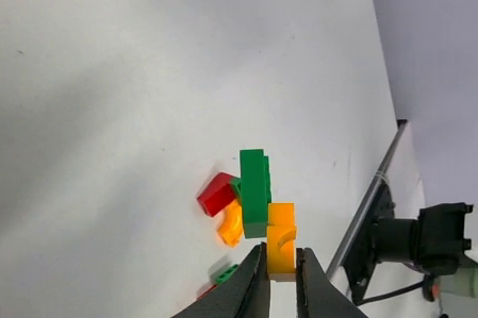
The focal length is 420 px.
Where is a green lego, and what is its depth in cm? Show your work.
Position in the image: (254, 170)
Endpoints: (240, 194), (270, 193)
Size in pixels = sqrt((270 - 240)**2 + (194 - 193)**2) = 30 px
Actual size ~ 1.1 cm
Depth = focal length * actual size / size in pixels = 420 * 1.1 / 30 = 15.4 cm
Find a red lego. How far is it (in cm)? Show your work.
Position in the image: (219, 195)
Endpoints: (203, 209), (230, 182)
Size in pixels = sqrt((230 - 203)**2 + (209 - 182)**2) = 38 px
Actual size ~ 2.8 cm
Depth = focal length * actual size / size in pixels = 420 * 2.8 / 38 = 30.9 cm
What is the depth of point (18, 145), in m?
0.198
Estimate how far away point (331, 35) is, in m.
0.506
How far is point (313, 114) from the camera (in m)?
0.463
